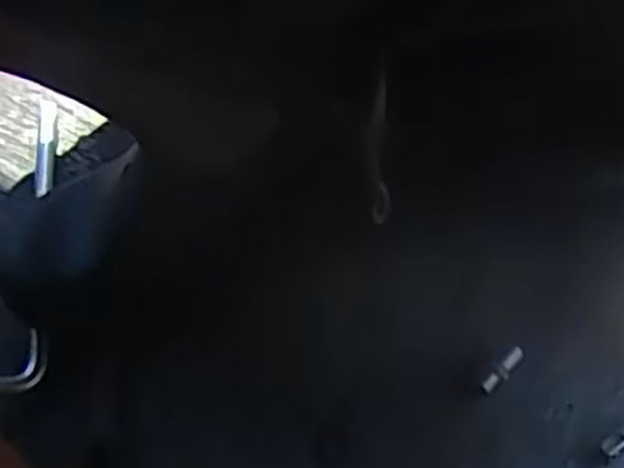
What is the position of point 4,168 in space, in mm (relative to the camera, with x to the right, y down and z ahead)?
(-257, -55, 720)

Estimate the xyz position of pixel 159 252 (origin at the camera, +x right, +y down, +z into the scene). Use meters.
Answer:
(-0.111, 0.013, 0.622)

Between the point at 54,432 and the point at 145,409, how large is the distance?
0.206ft

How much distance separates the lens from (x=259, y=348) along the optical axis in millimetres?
617

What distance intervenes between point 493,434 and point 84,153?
400 mm

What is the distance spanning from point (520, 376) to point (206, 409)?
0.223 metres

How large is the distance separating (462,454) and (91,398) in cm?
25.9

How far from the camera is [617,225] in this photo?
604mm

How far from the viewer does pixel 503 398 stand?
593mm

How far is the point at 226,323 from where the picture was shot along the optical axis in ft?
2.034

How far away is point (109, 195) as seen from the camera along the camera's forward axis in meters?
0.629

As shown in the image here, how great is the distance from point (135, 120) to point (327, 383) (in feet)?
0.758

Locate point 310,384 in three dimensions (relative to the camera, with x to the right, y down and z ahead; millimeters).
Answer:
(-1, 107, 610)

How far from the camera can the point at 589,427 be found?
1.914ft

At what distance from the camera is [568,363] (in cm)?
59.7

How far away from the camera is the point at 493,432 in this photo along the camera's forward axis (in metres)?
0.586

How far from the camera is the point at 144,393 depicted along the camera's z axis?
1.989 feet

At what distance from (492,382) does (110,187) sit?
30.9cm
